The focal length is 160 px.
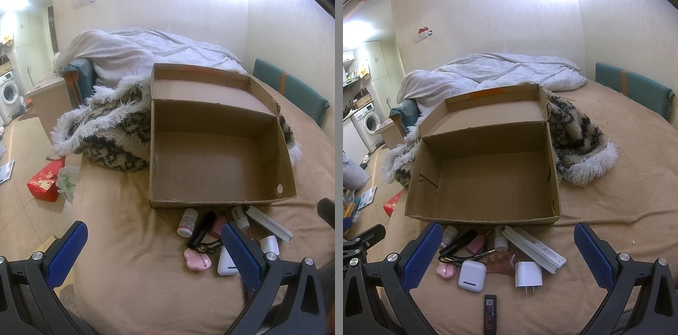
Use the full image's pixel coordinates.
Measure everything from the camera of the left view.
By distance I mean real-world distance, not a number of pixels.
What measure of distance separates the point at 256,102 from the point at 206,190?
0.259 meters

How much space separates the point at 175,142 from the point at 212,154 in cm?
9.0

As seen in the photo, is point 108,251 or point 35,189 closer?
point 108,251

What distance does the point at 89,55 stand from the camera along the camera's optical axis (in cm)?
44.6

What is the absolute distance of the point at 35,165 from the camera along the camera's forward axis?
0.948 meters

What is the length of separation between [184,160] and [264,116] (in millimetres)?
213

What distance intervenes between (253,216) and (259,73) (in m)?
1.621

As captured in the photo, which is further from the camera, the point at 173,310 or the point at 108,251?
the point at 108,251

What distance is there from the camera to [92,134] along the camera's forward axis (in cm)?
31.3

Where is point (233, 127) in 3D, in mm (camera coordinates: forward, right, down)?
(342, 155, -95)

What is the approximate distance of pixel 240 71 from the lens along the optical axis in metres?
1.063

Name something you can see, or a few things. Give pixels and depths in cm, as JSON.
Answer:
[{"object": "white pill bottle", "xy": [187, 223], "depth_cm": 25.6}, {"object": "pink charm", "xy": [197, 261], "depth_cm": 21.7}]

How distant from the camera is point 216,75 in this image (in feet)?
1.275

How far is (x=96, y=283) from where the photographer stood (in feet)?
0.610

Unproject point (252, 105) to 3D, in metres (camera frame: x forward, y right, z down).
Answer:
(0.310, 0.197, -0.144)

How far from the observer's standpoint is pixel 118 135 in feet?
1.051

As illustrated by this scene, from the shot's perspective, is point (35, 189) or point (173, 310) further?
point (35, 189)

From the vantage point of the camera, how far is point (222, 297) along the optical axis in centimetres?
18.3
